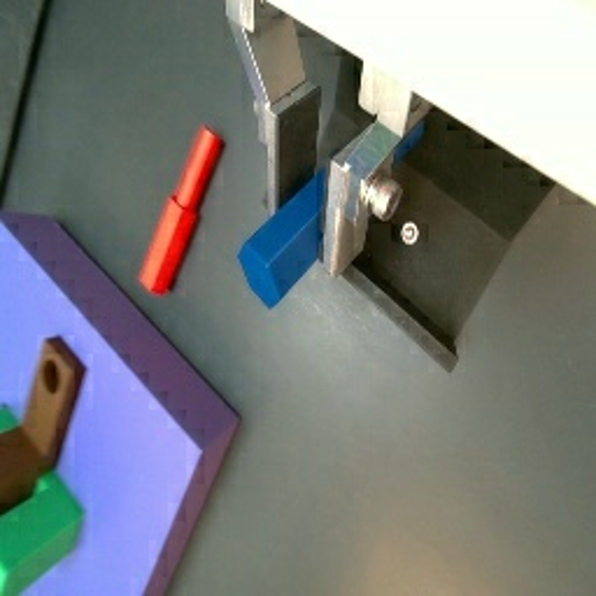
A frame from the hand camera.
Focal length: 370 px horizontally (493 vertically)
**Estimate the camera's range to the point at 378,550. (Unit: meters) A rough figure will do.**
0.25 m, roughly.

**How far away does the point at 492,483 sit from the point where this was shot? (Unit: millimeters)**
It's 217 mm away.

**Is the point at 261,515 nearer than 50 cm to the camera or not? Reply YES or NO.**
YES

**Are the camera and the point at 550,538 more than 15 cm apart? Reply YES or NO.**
YES

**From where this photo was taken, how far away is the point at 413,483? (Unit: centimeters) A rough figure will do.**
23 cm from the camera.

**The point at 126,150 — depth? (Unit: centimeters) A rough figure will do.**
The camera is 30 cm from the point at 126,150.

